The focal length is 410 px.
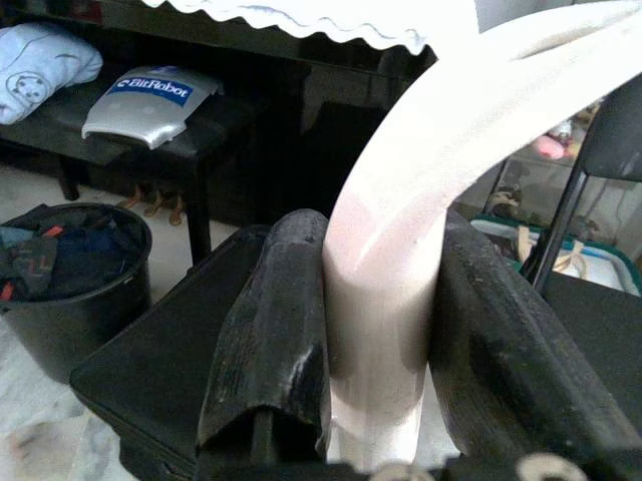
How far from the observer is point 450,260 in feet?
0.225

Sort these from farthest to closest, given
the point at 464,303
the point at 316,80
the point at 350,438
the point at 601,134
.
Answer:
the point at 316,80 → the point at 601,134 → the point at 350,438 → the point at 464,303

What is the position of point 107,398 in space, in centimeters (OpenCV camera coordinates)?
(-29.9, 23.0, 56.4)

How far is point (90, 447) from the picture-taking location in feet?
2.478

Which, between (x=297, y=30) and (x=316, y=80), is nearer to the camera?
(x=297, y=30)

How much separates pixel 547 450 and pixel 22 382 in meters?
1.044

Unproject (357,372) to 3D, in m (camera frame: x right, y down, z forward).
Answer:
(0.007, 0.026, 0.077)

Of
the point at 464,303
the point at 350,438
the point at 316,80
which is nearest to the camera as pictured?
the point at 464,303

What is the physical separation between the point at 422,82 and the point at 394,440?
7.5 cm

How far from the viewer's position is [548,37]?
0.065m

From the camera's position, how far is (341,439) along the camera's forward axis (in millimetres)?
91

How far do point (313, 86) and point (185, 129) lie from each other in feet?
0.988

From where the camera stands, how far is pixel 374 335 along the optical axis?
0.232 ft

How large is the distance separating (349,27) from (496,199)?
800mm

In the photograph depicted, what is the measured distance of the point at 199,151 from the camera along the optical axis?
0.713 metres

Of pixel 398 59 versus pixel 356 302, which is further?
pixel 398 59

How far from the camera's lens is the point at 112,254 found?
2.578 ft

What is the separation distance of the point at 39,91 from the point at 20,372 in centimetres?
57.5

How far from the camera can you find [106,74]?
0.852m

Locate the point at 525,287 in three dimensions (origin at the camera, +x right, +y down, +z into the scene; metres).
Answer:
(0.032, 0.008, 0.063)

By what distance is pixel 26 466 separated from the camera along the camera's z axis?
2.378 ft

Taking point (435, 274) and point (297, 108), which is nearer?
point (435, 274)
